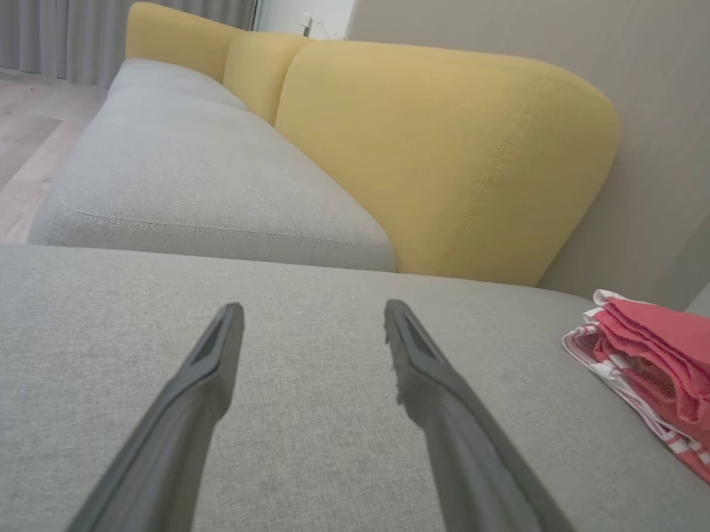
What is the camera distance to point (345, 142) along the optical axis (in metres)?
0.952

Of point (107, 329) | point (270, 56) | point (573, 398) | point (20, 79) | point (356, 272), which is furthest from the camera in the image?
point (20, 79)

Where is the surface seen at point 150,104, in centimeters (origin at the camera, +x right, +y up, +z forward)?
(-54.3, 43.4, 91.5)

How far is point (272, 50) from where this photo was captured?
1.527m

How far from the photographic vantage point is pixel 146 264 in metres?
0.293

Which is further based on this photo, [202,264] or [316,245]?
[316,245]

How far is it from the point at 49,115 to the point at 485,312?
2.366 meters

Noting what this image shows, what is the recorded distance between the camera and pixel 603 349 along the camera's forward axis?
0.374m

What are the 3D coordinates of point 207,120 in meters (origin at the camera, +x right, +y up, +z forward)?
(-0.386, 0.385, 0.922)

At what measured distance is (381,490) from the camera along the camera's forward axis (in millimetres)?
178

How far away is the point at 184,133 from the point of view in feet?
2.390

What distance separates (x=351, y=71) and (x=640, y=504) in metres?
1.001

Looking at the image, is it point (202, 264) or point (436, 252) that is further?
point (436, 252)

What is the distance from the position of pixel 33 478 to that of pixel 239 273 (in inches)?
8.63

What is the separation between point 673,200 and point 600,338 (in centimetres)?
44.5

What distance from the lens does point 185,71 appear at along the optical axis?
2.024 metres

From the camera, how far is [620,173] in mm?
725
